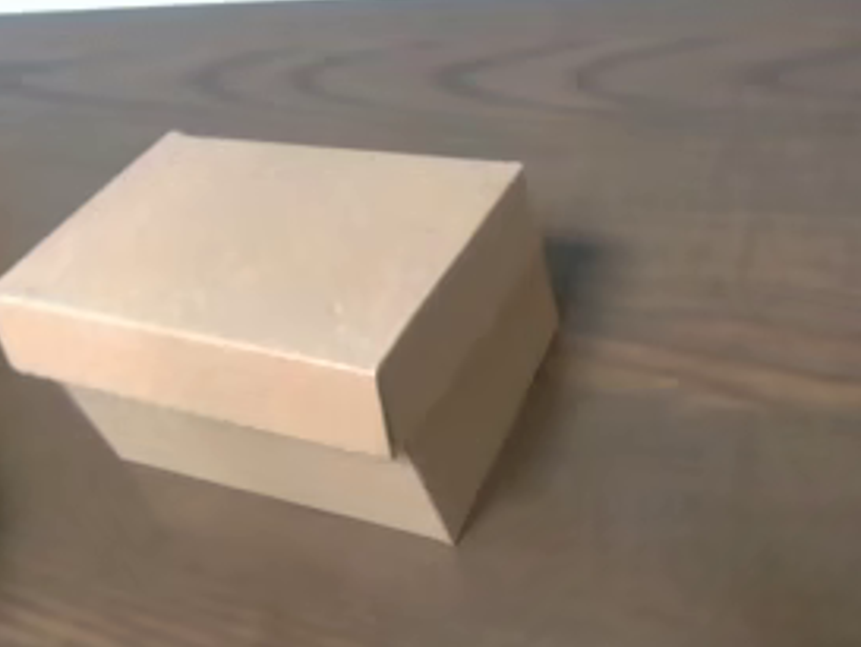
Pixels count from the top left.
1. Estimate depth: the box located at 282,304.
38.7 cm.
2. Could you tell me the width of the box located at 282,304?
16.0 cm.
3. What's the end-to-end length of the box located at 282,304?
22.4 cm.
